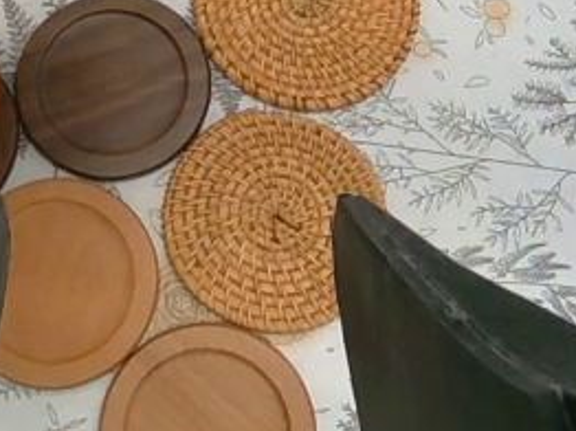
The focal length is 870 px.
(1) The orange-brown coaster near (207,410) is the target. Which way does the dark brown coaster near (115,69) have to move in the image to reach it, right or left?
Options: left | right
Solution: right
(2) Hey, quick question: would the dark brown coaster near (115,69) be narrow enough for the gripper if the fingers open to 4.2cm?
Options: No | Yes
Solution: No
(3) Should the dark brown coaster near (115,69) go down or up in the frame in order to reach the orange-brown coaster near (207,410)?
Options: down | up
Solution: down
